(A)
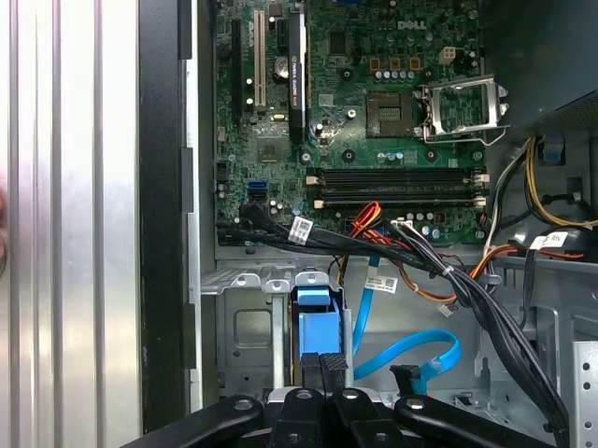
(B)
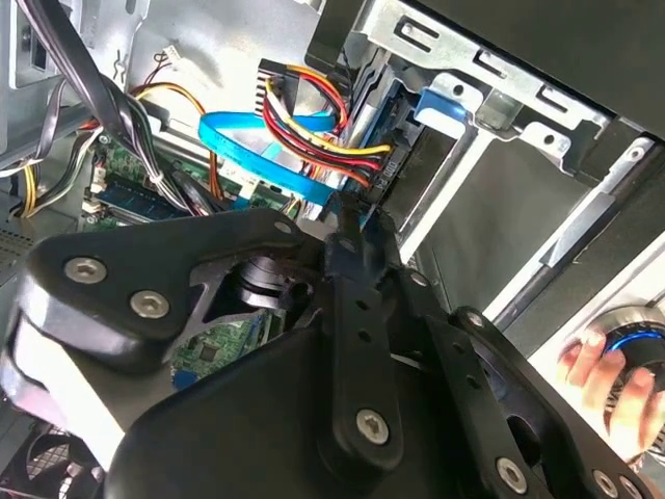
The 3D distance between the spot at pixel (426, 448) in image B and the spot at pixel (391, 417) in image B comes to 1.2 centimetres.
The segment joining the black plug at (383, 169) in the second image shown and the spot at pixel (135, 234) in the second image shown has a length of 8.5 centimetres.
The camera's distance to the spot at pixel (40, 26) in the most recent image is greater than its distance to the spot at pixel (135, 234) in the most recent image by 6.9 centimetres.
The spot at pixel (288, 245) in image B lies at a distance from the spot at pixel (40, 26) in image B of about 13.6 centimetres.
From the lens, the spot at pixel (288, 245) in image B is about 10.7 centimetres away.
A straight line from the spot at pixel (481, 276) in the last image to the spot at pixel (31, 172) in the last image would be 30.1 centimetres long.
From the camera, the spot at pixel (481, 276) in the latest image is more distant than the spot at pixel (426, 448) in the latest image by 15.1 centimetres.
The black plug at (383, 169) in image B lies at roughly 14.1 centimetres from the camera.
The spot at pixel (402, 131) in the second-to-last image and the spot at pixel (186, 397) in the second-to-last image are 27.3 centimetres apart.
